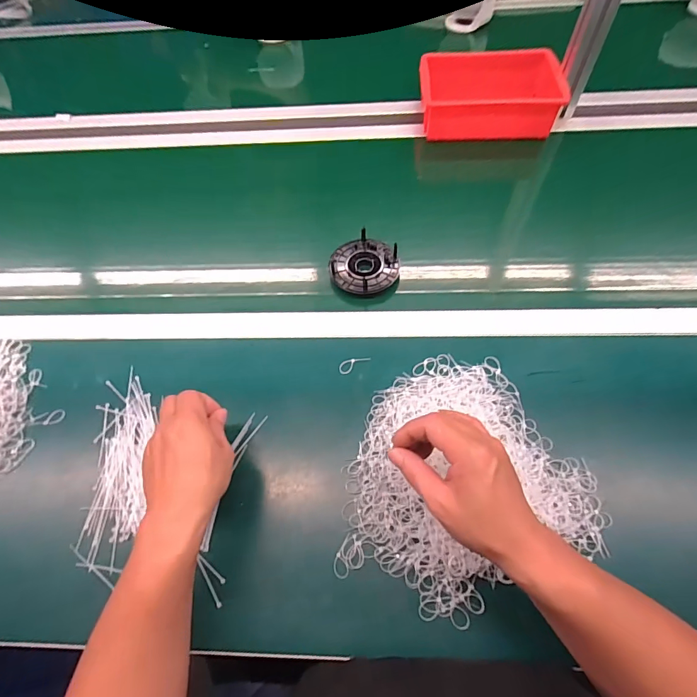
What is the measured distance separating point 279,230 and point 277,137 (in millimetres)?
238

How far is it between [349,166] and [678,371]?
2.723 feet

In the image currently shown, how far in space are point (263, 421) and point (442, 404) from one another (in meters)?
0.215

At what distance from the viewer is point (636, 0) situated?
1021 millimetres

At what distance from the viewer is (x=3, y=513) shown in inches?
17.82

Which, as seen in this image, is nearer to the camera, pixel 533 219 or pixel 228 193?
pixel 228 193

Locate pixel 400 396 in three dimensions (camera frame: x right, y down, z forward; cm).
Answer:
(6.2, 5.7, 47.5)

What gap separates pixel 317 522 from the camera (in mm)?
424

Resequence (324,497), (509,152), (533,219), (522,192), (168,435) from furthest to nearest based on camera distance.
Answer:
(533,219) → (522,192) → (509,152) → (324,497) → (168,435)

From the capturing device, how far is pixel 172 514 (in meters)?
0.336

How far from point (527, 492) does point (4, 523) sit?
0.574m

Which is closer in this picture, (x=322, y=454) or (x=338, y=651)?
(x=338, y=651)

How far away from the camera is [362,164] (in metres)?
1.003

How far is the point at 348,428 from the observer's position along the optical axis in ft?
1.550

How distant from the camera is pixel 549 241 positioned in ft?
6.846

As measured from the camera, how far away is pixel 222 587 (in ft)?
1.310

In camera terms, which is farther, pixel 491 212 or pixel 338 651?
pixel 491 212

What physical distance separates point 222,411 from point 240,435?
0.057m

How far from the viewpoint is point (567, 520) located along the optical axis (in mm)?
402

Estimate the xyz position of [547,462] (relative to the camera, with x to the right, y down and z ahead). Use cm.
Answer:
(21.8, 12.5, 43.6)

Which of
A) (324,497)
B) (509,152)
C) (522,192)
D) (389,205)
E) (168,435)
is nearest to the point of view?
(168,435)

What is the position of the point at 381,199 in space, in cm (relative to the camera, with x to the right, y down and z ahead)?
(8.4, -37.9, 101.1)

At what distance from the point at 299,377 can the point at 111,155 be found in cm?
81.4
